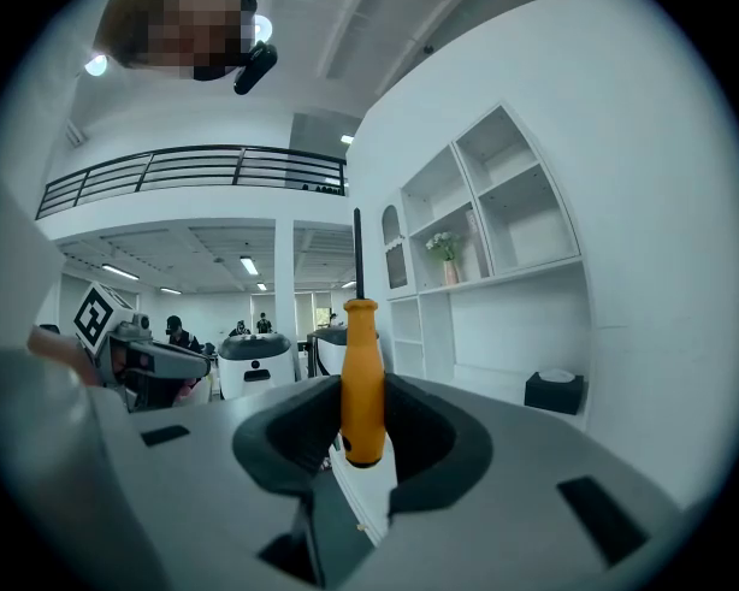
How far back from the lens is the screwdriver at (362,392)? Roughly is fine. 4in
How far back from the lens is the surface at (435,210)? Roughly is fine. 41in
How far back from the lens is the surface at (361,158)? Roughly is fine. 75in
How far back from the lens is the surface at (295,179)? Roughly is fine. 82in
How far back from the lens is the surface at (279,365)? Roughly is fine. 43in
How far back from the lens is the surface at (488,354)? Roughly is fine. 32in
